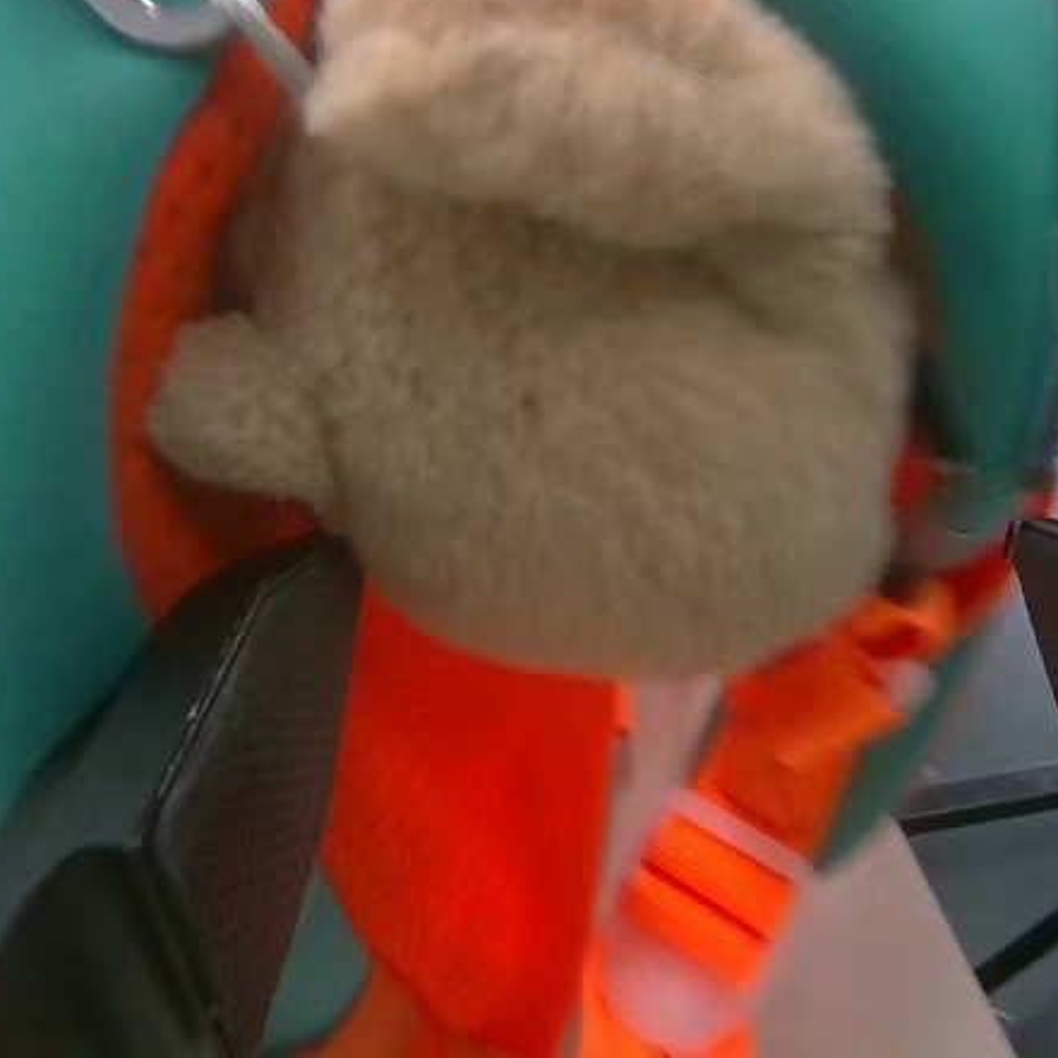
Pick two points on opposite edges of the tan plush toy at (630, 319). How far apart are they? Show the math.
Real size ≈ 6.3 cm
Endpoints: (270, 164), (900, 436)
Apparent size = sqrt((900 - 270)^2 + (436 - 164)^2) = 686 px
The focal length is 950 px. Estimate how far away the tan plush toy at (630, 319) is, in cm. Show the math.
Distance from the camera = focal length * real size / apparent size = 950 * 6.3 / 686 = 8.7 cm
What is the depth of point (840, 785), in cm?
17.0
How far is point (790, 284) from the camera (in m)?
0.08
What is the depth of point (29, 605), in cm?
6.9
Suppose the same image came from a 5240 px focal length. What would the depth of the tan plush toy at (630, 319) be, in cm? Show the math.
Distance from the camera = focal length * real size / apparent size = 5240 * 6.3 / 686 = 48.1 cm
